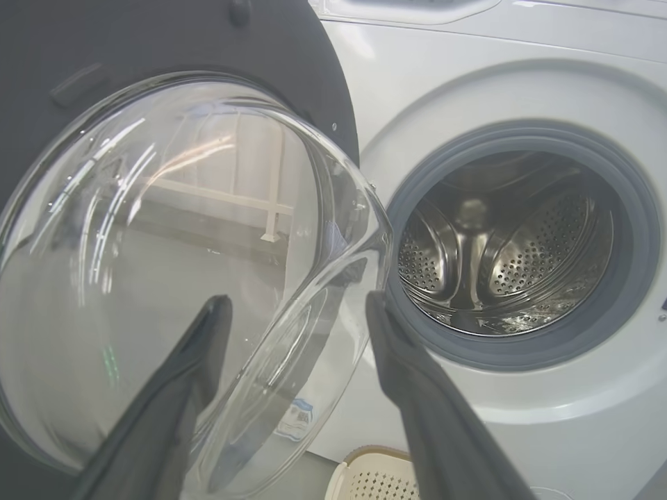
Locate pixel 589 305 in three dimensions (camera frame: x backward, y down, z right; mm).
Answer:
(-461, 71, 326)

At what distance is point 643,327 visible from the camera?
1.426 ft

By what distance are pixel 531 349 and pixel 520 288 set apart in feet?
1.055

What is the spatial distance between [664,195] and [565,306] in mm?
176

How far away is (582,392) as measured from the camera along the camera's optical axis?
477 millimetres

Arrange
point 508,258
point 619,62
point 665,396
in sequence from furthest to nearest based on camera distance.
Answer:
point 508,258, point 665,396, point 619,62

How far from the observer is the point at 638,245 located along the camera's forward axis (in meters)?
0.406

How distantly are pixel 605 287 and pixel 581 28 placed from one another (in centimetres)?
30.1

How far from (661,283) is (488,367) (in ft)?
0.731

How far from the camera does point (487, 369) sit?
50.4cm

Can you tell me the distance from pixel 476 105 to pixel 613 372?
0.381 metres

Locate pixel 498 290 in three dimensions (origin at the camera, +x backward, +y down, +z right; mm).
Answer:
(-774, 89, 354)

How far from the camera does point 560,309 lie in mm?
493

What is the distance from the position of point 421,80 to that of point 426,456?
15.55 inches

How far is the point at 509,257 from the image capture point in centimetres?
74.7

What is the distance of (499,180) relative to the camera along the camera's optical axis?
691 mm

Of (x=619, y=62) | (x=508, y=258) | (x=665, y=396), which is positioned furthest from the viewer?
(x=508, y=258)

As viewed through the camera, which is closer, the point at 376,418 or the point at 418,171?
the point at 418,171

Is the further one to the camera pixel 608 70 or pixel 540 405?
pixel 540 405

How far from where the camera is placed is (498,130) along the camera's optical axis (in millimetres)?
398

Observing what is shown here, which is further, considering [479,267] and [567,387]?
[479,267]

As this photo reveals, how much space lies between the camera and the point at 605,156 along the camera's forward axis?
15.07 inches

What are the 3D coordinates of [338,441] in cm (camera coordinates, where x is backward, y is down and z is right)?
(-58.0, 32.0, 0.7)
